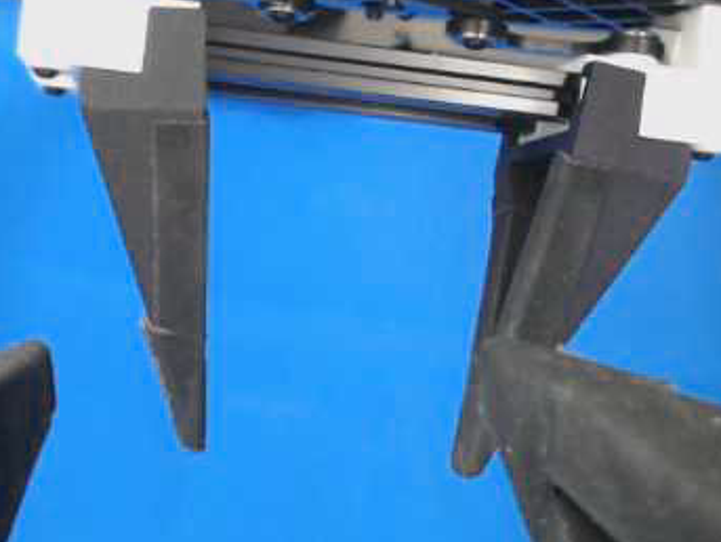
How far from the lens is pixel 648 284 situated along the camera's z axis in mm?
675

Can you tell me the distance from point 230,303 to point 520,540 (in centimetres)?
16.6

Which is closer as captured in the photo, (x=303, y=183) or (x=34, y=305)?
(x=34, y=305)

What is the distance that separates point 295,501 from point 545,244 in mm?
300

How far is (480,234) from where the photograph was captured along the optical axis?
68.4 centimetres

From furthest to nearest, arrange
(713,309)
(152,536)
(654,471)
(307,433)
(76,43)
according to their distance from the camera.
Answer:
(713,309), (307,433), (152,536), (76,43), (654,471)

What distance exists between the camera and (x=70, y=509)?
49.3cm

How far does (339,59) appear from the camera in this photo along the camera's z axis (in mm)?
245

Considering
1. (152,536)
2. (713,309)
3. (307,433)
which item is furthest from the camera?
(713,309)

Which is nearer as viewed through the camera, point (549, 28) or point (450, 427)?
point (549, 28)

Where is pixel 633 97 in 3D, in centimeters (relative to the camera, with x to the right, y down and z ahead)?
(4.7, -3.0, 23.8)

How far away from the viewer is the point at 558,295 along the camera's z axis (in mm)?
247

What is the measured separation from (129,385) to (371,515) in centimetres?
11.2

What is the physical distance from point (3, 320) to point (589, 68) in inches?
14.90

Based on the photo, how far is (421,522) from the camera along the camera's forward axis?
529mm

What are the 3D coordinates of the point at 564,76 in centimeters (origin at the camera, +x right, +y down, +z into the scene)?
(3.6, -3.5, 24.7)

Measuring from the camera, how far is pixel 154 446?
0.53 meters

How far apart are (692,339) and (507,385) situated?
1.711 ft

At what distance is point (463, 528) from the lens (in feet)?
1.75

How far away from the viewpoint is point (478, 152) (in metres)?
0.74

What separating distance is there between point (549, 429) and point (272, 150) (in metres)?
0.58

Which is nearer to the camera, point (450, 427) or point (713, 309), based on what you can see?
point (450, 427)

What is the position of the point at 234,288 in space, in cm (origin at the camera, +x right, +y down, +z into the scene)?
(-5.7, 0.8, 61.3)
